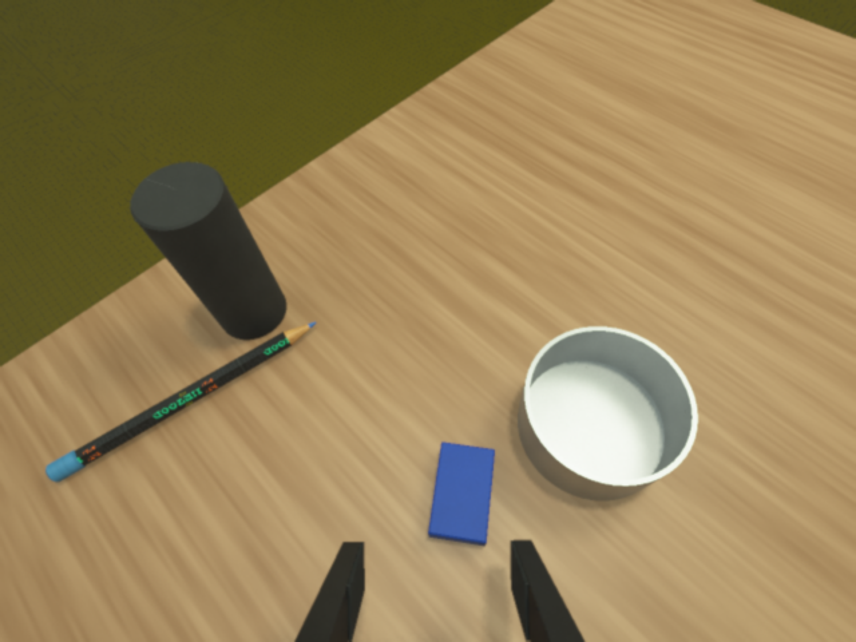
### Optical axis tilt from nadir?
30°

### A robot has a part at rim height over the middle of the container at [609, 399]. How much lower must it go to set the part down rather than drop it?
3 centimetres

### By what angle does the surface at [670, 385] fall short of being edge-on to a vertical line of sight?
0°

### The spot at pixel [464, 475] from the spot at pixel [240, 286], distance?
12 centimetres

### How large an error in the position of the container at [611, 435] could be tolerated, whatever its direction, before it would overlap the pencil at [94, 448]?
10 centimetres

